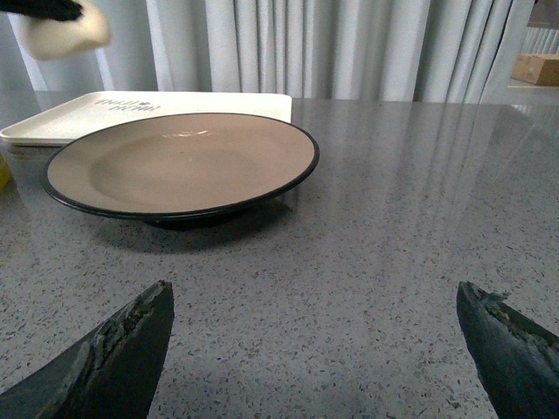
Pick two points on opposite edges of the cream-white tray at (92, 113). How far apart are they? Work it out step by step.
Physical size ≈ 43.9 cm
Opposite edges: (9, 126), (288, 96)
Size in the image = √((288 - 9)² + (126 - 96)²) = 281 px
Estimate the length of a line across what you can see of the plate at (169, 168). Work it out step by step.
Physical size ≈ 21.1 cm
Opposite edges: (42, 178), (318, 155)
Size in the image = √((318 - 42)² + (178 - 155)²) = 277 px
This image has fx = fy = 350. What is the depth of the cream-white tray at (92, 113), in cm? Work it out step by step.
Distance from the camera = focal length · physical size / size in the image = 350 · 43.9 / 281 = 54.7 cm
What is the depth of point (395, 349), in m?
0.18
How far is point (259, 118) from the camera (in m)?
0.38
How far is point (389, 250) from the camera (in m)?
0.26
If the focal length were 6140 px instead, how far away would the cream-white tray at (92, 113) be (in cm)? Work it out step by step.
Distance from the camera = focal length · physical size / size in the image = 6140 · 43.9 / 281 = 959.2 cm
